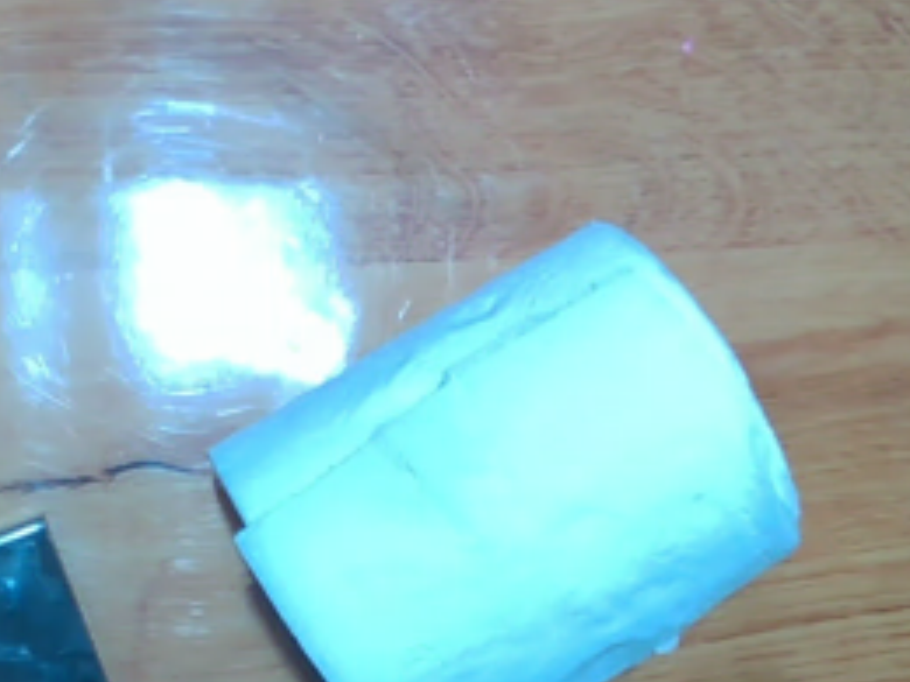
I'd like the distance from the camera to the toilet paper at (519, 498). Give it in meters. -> 0.332m
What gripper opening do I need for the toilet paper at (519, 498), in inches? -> 4.2in
